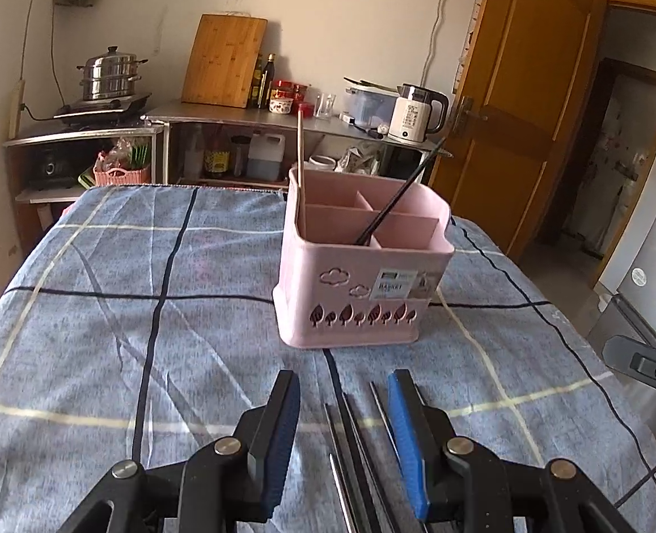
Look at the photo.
### Could you estimate how far the metal counter at pixel (238, 117) is from the camera (feet)? Round it. Return JSON.
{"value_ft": 4}

### Given 2 ft, is the white kettle at pixel (417, 114) nearer the camera than that? Return JSON.
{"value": false}

### Depth-wise, which is further back, the pink compartment basket at pixel (363, 290) or the brown door at pixel (527, 80)? Return JSON.
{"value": "brown door"}

### Which has the larger distance to the camera, pixel (226, 43) or the steamer pot at pixel (110, 75)? Return JSON.
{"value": "pixel (226, 43)"}

### Could you figure out which of pixel (183, 156) and the blue checked tablecloth at pixel (125, 347) is farther away? Return JSON.
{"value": "pixel (183, 156)"}

### I want to know how far the wooden cutting board at pixel (224, 60) is from the camera. (Unit: feet) Round it. Return JSON.
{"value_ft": 4}

### Estimate depth: pixel (349, 388). (Unit: feet) Round it. Return JSON.
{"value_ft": 1}

